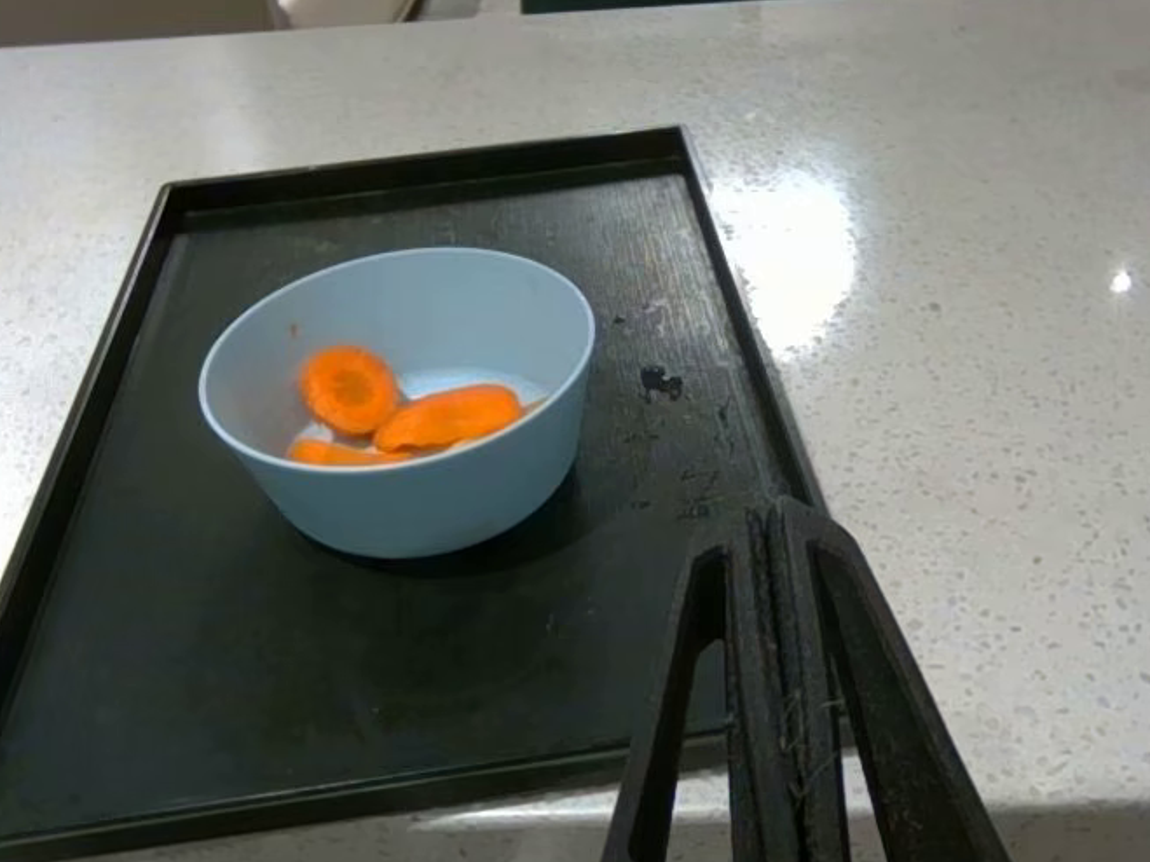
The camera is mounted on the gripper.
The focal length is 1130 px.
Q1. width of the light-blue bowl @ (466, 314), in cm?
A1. 10.9

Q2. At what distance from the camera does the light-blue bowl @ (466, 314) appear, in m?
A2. 0.389

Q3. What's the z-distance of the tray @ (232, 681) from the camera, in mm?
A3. 304

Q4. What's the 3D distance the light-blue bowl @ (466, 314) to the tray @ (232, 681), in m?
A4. 0.154

